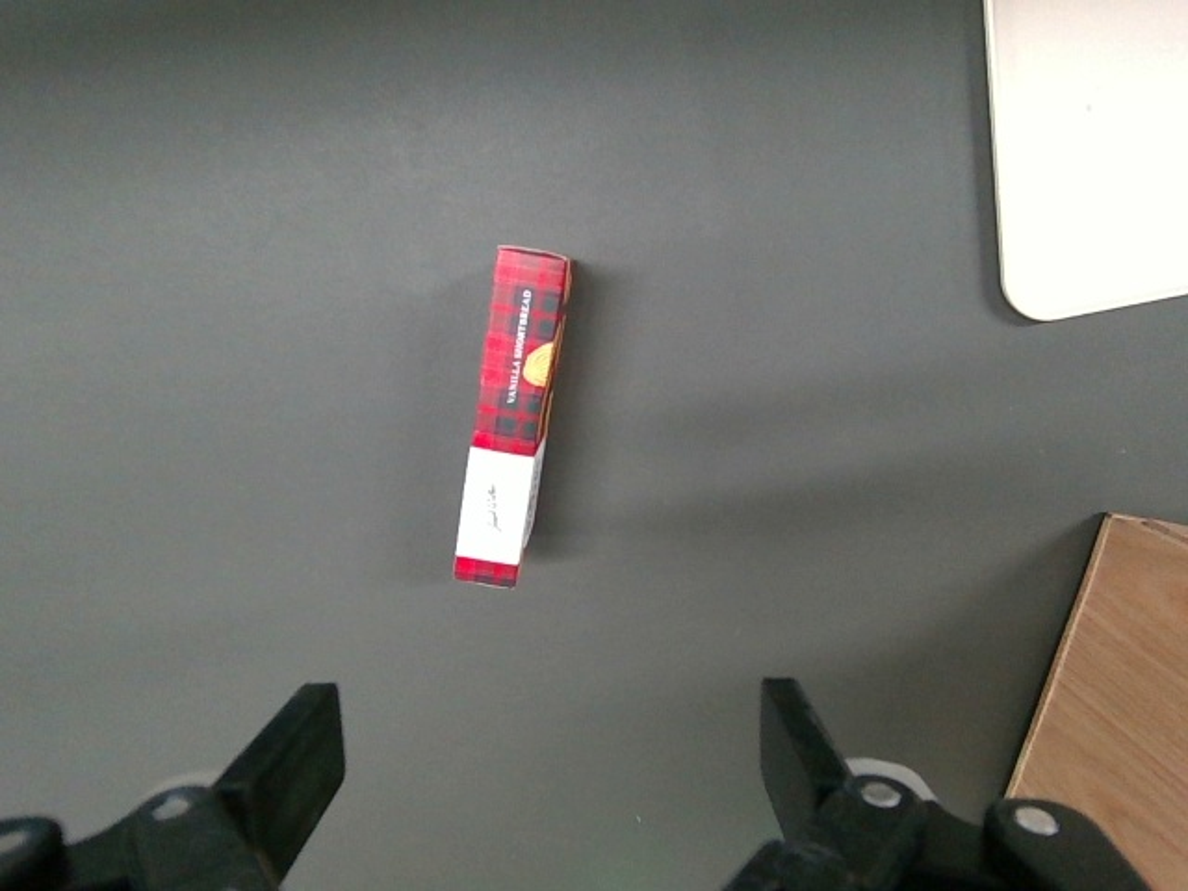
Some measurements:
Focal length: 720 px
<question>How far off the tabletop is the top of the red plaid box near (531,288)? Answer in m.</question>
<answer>~0.102 metres</answer>
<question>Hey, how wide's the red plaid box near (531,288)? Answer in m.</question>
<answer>~0.043 metres</answer>
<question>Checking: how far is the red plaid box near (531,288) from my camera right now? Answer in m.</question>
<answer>~0.419 metres</answer>
